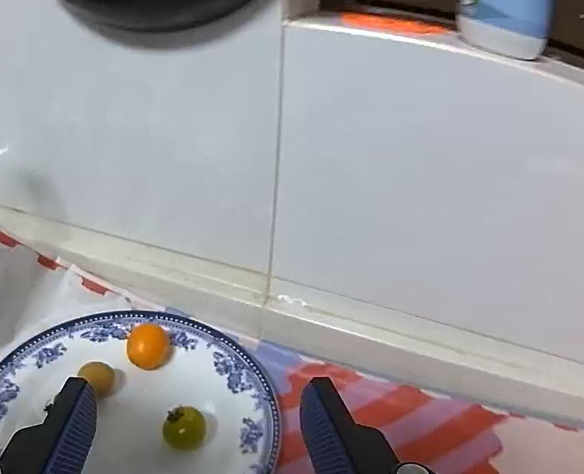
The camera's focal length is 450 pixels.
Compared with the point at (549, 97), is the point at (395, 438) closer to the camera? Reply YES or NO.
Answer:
NO.
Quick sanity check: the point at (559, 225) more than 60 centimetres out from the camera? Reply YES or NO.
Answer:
NO.
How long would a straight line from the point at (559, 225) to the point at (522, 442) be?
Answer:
16.2 centimetres.
